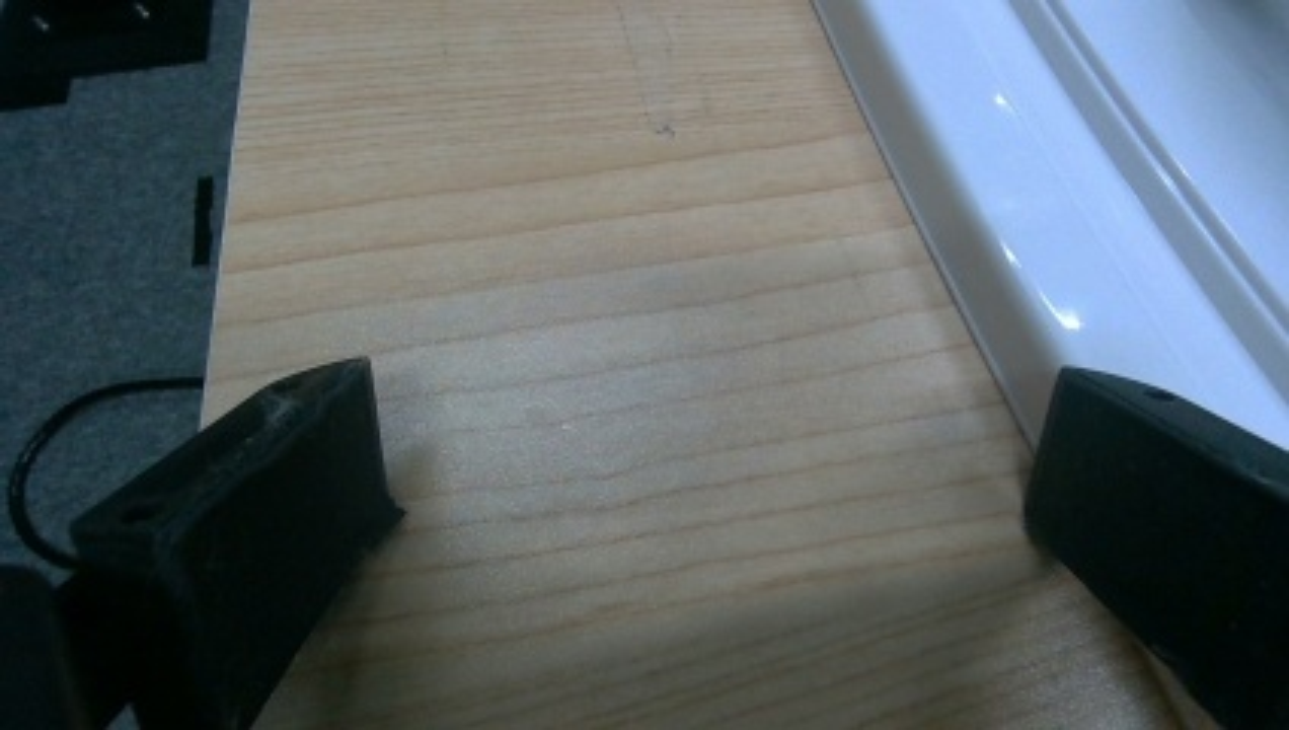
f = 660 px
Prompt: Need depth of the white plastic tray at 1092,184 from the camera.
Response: 4.6 inches.

